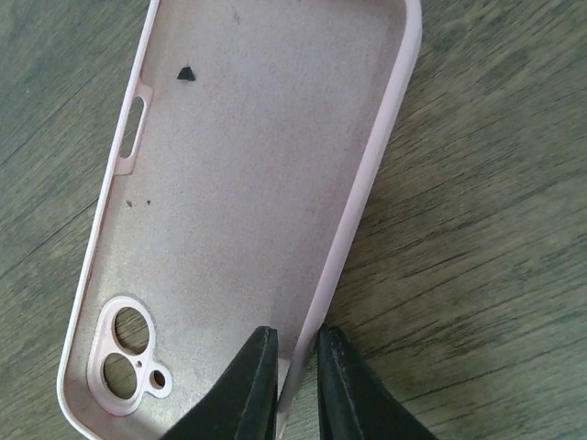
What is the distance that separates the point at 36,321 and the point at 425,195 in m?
0.150

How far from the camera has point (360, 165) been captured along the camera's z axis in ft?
0.298

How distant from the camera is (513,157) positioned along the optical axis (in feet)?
0.271

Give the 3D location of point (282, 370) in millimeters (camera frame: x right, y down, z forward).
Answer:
(-3, 42, 100)

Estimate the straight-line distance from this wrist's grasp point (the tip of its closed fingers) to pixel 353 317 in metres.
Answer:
0.017

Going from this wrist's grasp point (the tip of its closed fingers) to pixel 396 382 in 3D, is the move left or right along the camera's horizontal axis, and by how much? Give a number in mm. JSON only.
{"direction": "right", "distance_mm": 26}

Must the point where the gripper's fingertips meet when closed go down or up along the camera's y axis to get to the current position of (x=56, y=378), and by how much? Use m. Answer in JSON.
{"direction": "down", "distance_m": 0.026}

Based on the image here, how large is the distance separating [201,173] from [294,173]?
0.030m

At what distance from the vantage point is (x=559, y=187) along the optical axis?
80mm

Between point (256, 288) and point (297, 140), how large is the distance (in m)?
0.043

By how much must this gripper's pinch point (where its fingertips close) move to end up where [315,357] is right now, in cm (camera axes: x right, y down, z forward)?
(0.5, 0.4, 0.4)

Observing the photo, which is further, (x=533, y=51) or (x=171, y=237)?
(x=171, y=237)

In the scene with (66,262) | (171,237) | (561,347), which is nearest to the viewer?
(561,347)

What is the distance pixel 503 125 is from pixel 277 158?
0.186ft

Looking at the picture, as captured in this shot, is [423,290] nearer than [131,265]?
Yes

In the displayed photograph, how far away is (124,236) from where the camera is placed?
0.119m

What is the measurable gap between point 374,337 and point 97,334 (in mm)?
94

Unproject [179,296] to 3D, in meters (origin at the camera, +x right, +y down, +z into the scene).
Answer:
(-0.035, 0.024, 0.112)

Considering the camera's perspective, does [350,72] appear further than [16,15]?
No

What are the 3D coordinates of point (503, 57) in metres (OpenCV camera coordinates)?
(0.049, -0.038, 0.083)

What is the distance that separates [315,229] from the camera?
3.81 inches

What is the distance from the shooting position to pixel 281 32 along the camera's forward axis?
98 mm

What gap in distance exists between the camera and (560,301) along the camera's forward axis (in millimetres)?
80

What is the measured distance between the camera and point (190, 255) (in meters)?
0.110

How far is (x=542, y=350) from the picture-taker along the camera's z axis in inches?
3.19

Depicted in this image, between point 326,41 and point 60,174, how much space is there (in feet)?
0.356

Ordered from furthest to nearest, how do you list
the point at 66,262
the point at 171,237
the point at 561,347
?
the point at 66,262
the point at 171,237
the point at 561,347
